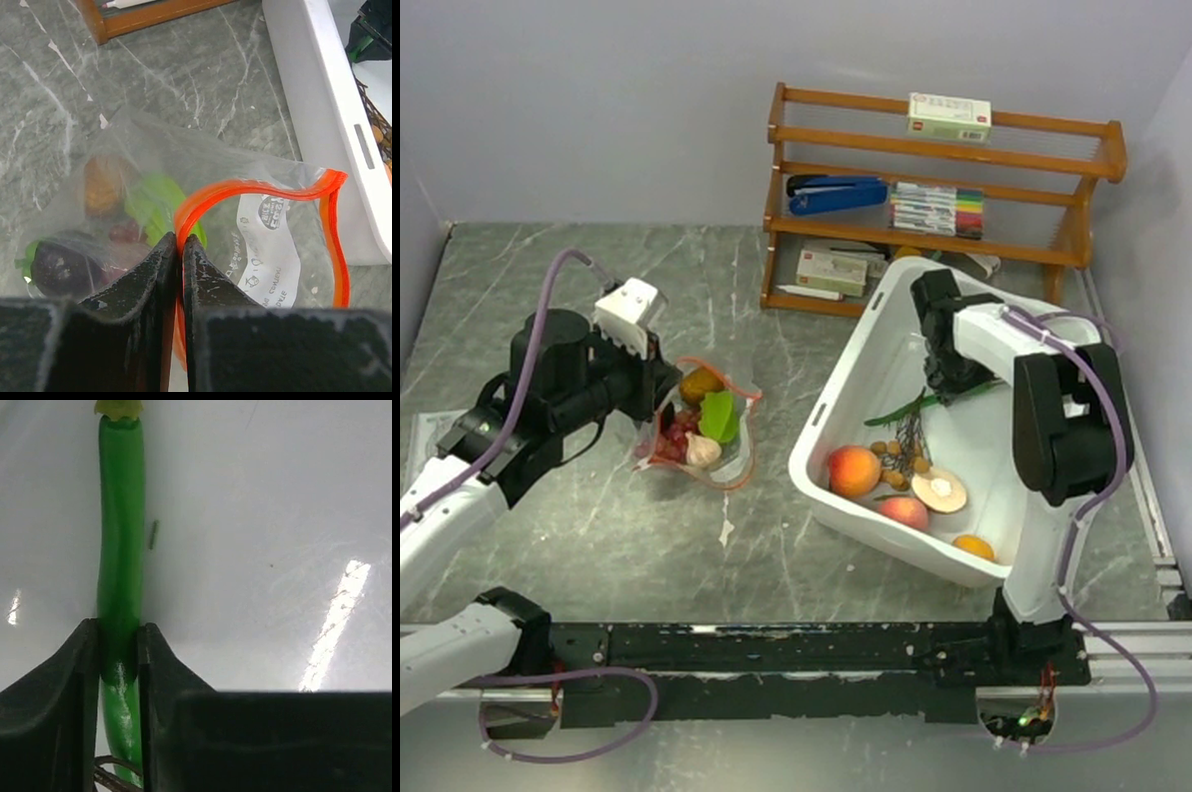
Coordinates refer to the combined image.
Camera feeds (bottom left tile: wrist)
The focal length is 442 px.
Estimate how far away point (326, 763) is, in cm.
3.1
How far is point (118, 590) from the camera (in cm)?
13.4
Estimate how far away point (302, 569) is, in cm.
13.4
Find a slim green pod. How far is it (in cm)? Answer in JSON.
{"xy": [121, 521], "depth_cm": 12.6}
